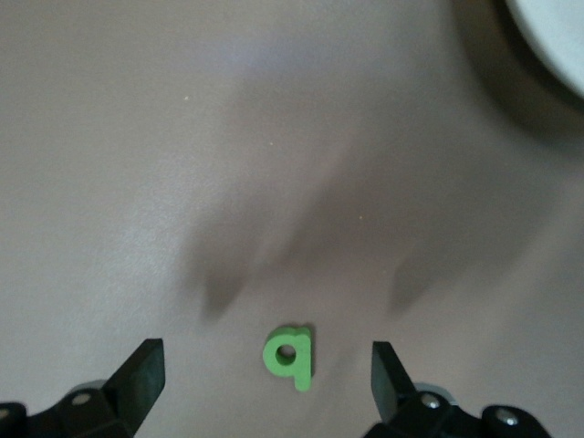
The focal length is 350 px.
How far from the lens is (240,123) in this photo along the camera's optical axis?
0.164m

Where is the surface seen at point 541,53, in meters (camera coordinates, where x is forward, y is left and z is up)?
(0.137, -0.097, 0.066)

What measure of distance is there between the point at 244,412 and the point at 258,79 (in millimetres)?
173

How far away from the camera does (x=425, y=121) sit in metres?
0.166

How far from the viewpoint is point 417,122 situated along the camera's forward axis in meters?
0.166

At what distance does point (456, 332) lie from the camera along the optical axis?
186 millimetres

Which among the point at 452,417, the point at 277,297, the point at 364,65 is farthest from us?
the point at 277,297

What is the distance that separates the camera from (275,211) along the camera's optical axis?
0.172 meters

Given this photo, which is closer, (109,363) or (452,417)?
(452,417)

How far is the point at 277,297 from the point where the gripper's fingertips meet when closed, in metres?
0.026

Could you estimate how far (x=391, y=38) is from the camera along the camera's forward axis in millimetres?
159

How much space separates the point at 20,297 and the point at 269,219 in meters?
0.134

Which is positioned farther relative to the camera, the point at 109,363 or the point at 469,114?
the point at 109,363

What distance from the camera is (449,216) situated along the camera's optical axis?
0.174 metres

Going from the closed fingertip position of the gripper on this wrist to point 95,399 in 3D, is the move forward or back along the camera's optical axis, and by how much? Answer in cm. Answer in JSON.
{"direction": "back", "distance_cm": 5.9}

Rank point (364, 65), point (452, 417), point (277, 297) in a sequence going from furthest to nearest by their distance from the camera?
point (277, 297) → point (364, 65) → point (452, 417)

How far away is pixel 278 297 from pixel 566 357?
0.524 ft

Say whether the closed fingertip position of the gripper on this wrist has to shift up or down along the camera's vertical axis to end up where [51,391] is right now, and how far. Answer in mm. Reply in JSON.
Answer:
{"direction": "down", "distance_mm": 33}

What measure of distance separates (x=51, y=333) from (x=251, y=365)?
10.5 cm

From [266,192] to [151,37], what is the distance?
86mm

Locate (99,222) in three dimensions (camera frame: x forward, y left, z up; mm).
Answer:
(171, 95, -1)

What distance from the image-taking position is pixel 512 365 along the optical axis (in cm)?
19.0

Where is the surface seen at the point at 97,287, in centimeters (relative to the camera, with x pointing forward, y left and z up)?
(17.8, 10.0, -3.4)

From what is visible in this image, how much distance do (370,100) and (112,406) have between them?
0.513ft

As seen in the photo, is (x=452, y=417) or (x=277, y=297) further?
(x=277, y=297)

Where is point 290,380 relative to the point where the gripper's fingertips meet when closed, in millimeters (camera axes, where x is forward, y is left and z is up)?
(26, -9, -27)

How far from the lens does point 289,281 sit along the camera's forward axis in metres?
0.179
